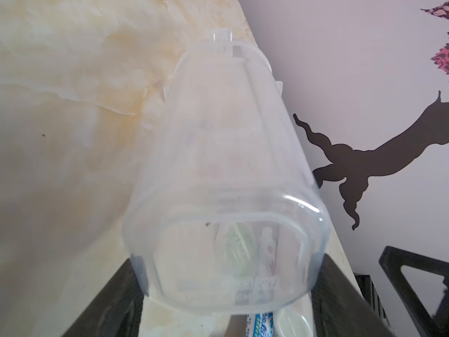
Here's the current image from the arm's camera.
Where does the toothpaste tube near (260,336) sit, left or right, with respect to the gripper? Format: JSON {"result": "right"}
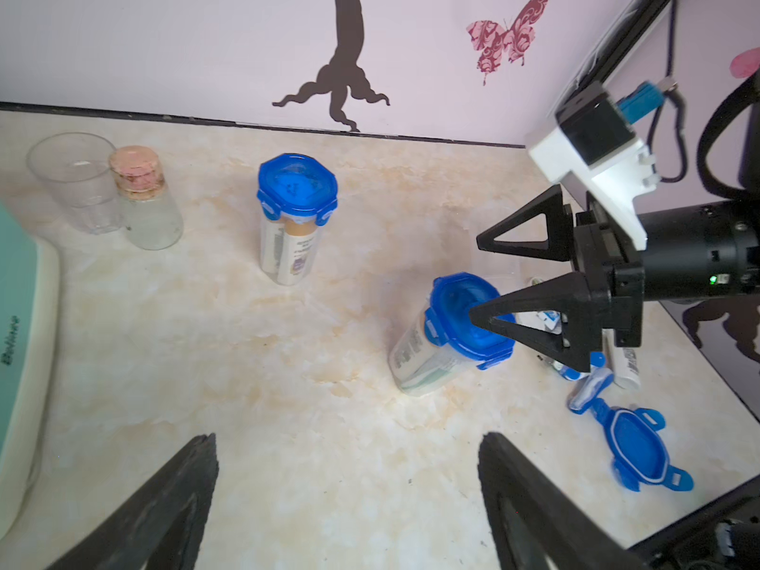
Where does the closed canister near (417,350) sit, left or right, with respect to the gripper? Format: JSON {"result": "right"}
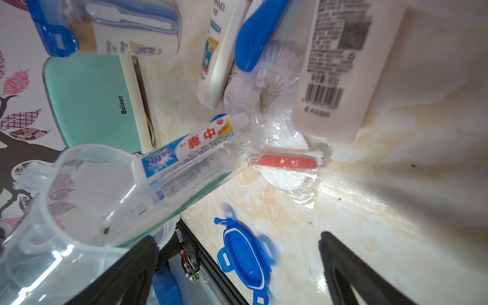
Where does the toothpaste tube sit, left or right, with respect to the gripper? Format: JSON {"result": "left"}
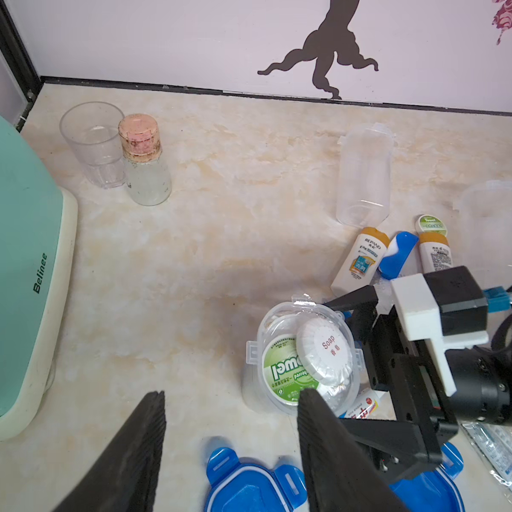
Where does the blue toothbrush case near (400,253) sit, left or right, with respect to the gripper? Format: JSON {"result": "right"}
